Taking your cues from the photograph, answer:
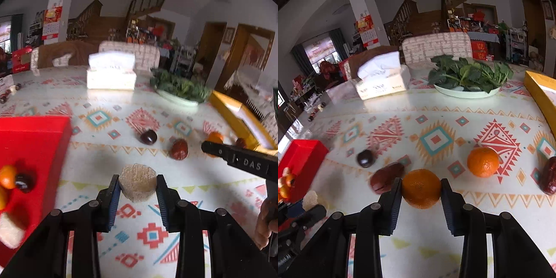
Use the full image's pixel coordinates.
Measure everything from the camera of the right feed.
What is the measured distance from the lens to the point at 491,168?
11.5cm

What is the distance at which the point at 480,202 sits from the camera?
0.115 m

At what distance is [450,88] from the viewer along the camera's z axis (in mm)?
250

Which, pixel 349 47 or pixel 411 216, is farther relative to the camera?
pixel 349 47

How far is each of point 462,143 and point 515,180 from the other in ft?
0.287

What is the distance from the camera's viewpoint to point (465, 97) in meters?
0.237

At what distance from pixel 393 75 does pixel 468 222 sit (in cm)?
32.1

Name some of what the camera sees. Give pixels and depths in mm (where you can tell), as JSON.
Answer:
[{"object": "red date", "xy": [386, 177], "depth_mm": 135}, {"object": "orange", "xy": [421, 188], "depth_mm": 97}, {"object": "tissue box", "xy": [381, 83], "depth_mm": 307}, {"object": "yellow-rimmed box", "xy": [550, 115]}, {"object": "dark plum", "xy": [365, 158], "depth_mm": 171}]

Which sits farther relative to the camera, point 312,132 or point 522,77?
point 312,132

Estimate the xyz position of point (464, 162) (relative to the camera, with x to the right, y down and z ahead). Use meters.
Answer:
(0.059, 0.028, 0.154)

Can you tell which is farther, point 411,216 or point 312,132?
point 312,132

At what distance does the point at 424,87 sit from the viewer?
31.7cm

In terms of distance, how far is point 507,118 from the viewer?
184 mm

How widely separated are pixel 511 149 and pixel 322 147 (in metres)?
0.338

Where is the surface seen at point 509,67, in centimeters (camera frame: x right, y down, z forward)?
(18.9, -15.5, 19.4)

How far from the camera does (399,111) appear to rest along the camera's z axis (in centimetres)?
26.5

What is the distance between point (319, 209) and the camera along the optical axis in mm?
104

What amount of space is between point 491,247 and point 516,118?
20.2 cm
